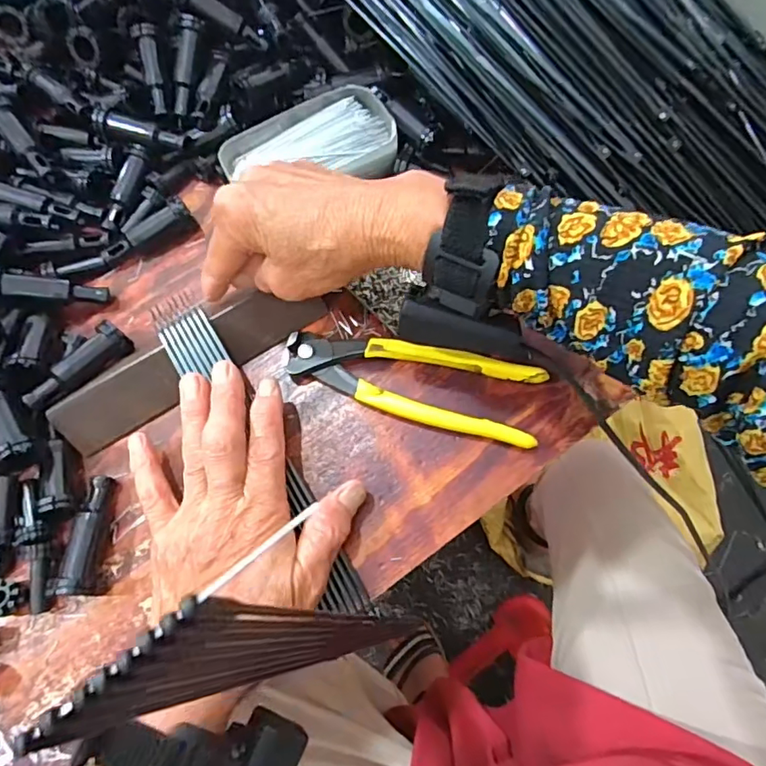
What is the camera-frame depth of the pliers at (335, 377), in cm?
33.9
